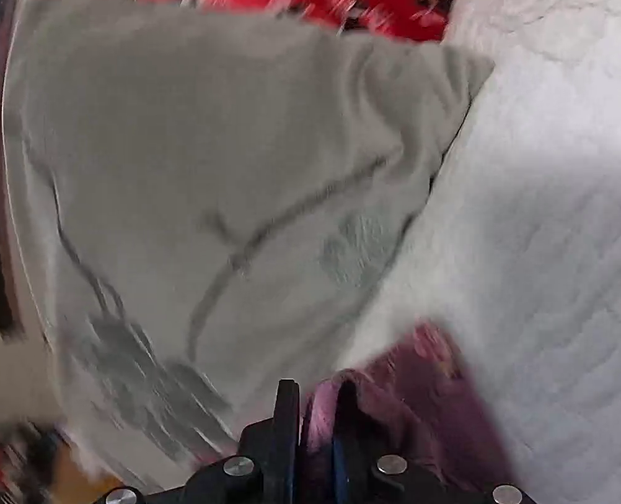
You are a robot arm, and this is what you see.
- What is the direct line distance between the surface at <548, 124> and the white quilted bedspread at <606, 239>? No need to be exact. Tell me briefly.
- Best guess: 5 centimeters.
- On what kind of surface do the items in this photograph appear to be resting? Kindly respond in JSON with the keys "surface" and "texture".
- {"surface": "a white bedspread or similar covering", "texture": "quilted"}
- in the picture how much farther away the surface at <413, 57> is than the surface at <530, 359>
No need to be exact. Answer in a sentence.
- The surface at <413, 57> is 6 centimeters farther back.
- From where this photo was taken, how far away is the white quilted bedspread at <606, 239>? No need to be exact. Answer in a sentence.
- The depth is 9 centimeters.
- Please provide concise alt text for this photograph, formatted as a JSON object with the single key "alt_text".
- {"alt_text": "A blurred view from above a gripper, showing a pillow with a plant-like design, a crumpled cloth and a quilted surface."}
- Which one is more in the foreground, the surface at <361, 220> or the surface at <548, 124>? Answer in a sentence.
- The surface at <548, 124> is the nearer one.
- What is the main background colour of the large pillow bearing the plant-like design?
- Light grey
